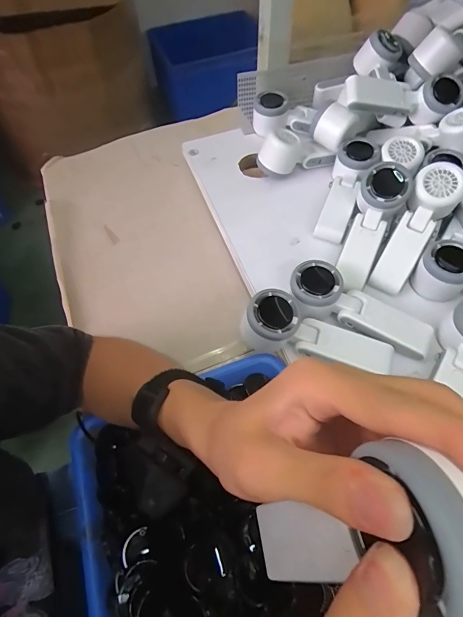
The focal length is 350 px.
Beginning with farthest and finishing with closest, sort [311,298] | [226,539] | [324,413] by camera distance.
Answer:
[311,298] → [226,539] → [324,413]

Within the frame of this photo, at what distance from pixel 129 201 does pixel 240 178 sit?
19.4cm

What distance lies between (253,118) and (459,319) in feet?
1.518

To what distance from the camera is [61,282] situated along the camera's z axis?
20.88 inches

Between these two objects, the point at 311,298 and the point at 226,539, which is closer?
the point at 226,539

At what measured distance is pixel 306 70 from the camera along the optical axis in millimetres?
604

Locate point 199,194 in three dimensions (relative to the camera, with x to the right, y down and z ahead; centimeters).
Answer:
(-5.4, -19.1, 58.8)

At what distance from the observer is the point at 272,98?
0.588 meters

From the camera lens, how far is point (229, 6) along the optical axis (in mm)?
1729

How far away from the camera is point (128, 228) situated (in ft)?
1.889

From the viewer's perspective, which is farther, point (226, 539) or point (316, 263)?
point (316, 263)

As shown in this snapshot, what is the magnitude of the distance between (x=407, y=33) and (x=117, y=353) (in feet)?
2.336

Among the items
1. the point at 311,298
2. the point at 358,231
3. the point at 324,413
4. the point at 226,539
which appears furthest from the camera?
the point at 358,231

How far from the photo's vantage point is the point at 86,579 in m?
0.328

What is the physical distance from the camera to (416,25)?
0.590 meters

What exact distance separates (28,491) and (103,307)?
25.6 centimetres

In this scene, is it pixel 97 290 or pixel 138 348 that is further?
pixel 97 290

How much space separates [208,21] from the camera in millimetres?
1654

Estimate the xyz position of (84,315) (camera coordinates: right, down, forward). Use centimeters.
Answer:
(-22.6, 1.0, 54.2)

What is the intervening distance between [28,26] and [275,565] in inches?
66.10

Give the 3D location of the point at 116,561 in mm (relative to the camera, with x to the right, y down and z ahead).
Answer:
(-104, 228, 325)

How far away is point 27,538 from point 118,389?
173 mm

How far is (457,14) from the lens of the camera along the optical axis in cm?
54.2
